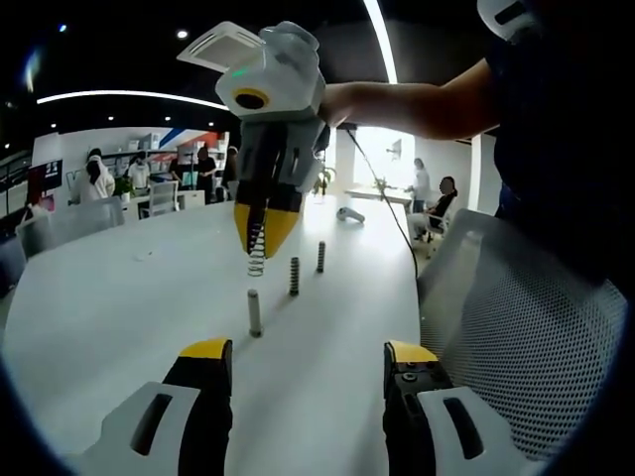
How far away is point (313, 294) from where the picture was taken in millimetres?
328

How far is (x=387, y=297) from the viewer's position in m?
0.322

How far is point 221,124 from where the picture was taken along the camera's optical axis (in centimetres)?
442.1

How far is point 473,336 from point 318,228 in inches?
24.60

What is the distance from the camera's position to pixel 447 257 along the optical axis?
0.327 meters

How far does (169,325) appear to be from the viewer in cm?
21.3

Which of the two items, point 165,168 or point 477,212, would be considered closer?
point 477,212

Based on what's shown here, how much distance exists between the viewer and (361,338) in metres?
0.232

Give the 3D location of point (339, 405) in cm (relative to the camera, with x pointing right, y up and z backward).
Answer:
(2.3, -13.9, -14.4)

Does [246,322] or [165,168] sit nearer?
[246,322]

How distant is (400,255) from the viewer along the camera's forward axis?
52.1 cm

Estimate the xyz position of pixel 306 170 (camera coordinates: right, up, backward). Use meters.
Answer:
(-0.006, 0.062, -0.163)

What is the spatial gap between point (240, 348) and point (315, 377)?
0.087 m

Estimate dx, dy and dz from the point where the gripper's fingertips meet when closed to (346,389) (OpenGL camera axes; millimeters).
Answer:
(28, -75, -46)

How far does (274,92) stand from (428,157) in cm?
520.2

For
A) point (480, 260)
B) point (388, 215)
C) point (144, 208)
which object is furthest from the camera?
point (144, 208)

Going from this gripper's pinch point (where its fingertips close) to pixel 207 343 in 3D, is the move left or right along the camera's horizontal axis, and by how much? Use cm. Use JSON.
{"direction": "left", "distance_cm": 5.9}

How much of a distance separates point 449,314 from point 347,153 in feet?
16.702

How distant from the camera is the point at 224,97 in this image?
11.8 cm

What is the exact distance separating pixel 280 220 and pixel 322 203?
1287mm

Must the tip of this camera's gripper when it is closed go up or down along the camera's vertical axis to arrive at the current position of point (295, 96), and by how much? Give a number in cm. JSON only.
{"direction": "up", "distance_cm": 16.6}

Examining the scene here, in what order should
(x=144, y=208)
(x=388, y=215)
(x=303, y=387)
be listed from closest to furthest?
(x=303, y=387) → (x=388, y=215) → (x=144, y=208)

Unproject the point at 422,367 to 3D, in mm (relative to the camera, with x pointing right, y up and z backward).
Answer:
(49, -54, -73)

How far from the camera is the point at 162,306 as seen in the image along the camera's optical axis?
245 millimetres

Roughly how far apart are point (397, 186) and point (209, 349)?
4.679 meters

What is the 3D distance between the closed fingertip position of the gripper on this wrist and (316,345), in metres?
0.117

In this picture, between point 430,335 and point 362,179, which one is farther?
point 362,179
